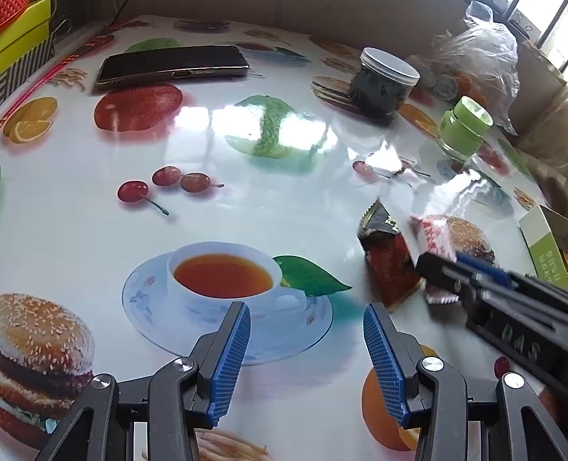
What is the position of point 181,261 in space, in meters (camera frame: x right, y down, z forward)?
(-0.056, 0.016, 0.148)

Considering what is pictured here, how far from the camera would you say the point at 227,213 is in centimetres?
17.2

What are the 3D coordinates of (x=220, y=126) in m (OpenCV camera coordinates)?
(-0.051, -0.083, 0.217)

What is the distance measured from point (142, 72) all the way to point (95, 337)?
0.245 meters

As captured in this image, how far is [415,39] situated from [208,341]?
606 millimetres

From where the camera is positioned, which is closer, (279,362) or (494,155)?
(279,362)

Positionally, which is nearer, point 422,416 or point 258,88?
point 422,416

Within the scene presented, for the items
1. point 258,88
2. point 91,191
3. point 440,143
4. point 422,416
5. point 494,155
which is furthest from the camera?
point 494,155

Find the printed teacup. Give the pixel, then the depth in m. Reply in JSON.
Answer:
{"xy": [225, 278], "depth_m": 0.149}

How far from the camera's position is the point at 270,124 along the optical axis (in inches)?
9.16

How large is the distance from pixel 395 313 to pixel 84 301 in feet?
0.577

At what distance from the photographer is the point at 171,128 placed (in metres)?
0.204

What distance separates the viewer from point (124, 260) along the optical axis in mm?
140

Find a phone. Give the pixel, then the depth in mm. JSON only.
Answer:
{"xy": [173, 66], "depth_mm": 243}

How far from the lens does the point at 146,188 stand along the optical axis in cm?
16.9

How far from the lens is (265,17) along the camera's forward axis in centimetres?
41.2

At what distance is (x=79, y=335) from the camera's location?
111mm

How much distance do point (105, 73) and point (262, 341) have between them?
11.49 inches

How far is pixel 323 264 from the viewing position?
0.167 m
